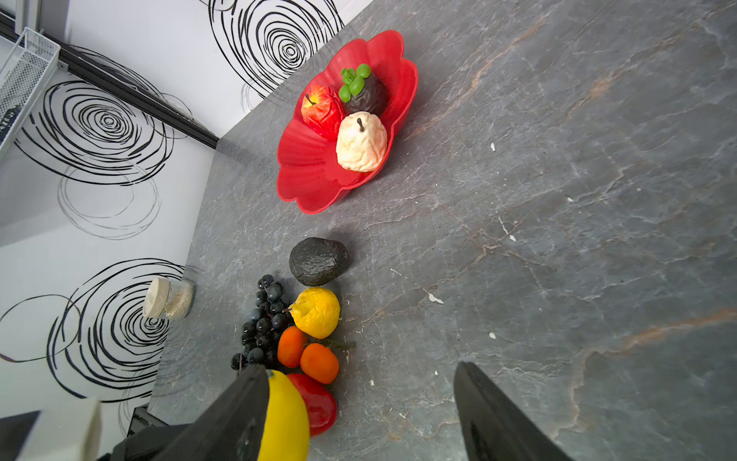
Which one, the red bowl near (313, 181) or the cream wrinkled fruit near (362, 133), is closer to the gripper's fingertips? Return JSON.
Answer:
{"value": "cream wrinkled fruit"}
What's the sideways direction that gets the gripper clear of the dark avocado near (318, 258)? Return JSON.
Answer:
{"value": "right"}
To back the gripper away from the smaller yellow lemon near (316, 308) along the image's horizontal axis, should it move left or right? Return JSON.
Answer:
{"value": "right"}
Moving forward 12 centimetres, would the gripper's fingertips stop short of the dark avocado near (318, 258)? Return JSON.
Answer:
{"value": true}
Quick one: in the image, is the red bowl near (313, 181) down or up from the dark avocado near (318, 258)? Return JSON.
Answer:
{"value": "up"}
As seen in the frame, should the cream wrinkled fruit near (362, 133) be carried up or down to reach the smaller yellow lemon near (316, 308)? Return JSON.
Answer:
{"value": "down"}
